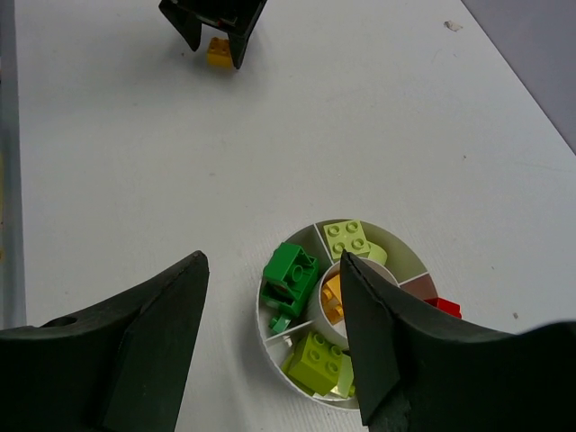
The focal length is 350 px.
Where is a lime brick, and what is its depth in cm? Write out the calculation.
Location: (317, 355)
Edges: (295, 350), (337, 375)
Size in the image = √((337 - 295)² + (375 - 350)²) = 49 px
True size ≈ 3.5 cm
Distance from the camera = focal length · true size / size in the image = 350 · 3.5 / 49 = 25.0 cm
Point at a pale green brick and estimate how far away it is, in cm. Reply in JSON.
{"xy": [349, 238], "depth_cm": 29.2}
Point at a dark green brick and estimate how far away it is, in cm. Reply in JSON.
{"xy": [291, 270], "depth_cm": 26.8}
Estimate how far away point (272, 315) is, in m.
0.28
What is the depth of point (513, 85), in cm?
53.6
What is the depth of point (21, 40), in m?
0.47
